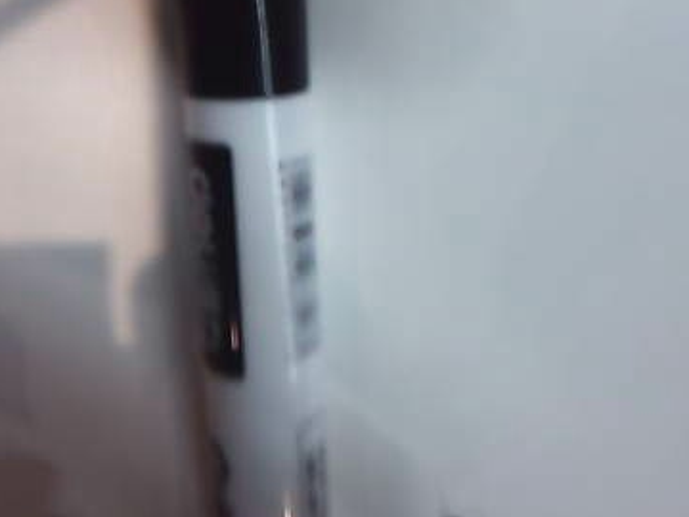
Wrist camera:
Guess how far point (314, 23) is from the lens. 101 mm
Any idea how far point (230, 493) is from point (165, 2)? 58 mm
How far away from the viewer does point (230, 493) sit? 103 mm
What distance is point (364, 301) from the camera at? 112 mm
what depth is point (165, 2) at 100 mm
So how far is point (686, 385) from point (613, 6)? 51 mm
